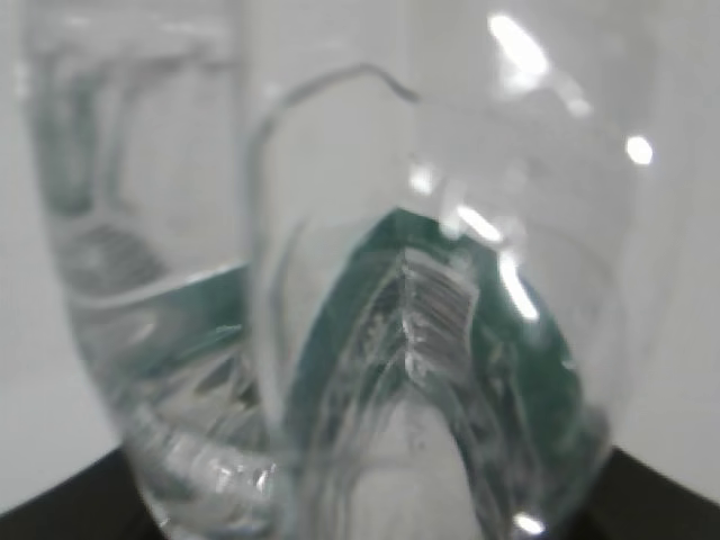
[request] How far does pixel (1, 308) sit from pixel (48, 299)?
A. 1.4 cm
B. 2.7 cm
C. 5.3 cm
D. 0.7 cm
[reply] B.
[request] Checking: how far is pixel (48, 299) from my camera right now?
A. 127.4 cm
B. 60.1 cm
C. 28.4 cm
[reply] C.
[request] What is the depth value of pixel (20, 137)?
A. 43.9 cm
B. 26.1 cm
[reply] B.
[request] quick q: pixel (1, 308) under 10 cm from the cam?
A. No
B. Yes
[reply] A.
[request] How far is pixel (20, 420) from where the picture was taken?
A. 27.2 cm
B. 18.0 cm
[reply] A.
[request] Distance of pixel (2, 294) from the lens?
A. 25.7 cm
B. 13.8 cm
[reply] A.
